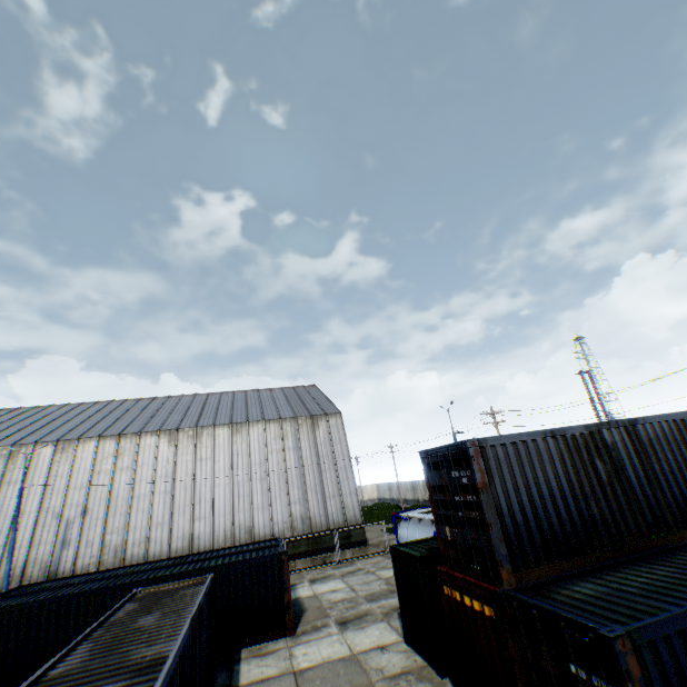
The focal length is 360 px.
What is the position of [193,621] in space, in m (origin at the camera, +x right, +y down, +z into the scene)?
(-3.70, 6.90, 8.73)

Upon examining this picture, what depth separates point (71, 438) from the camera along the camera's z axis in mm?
28053

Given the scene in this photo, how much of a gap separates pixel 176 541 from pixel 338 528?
11894 mm

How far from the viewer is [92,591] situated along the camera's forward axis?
43.9 feet

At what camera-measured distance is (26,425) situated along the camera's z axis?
1243 inches

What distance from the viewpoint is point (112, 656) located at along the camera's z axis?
705 cm

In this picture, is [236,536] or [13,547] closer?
[13,547]

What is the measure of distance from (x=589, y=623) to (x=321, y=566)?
22.9 m

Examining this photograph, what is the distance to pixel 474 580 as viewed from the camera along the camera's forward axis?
806 cm

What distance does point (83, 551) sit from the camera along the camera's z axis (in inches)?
947

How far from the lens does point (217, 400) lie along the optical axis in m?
39.0

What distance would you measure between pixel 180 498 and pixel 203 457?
3.38 meters

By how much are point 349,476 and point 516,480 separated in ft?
78.9

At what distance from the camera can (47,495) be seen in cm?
2548

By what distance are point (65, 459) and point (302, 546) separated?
63.6 ft

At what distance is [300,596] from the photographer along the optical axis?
19143 mm

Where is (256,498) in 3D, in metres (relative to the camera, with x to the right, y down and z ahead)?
(-6.95, 12.39, 28.13)

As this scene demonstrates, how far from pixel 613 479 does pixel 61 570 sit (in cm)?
3135

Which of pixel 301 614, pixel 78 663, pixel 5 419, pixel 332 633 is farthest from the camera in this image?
pixel 5 419

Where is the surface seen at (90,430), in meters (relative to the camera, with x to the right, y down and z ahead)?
(-21.44, 7.48, 29.82)

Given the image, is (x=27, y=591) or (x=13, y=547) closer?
(x=27, y=591)

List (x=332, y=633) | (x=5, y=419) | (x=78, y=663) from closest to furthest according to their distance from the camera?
(x=78, y=663), (x=332, y=633), (x=5, y=419)

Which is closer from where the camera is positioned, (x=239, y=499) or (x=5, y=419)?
(x=239, y=499)
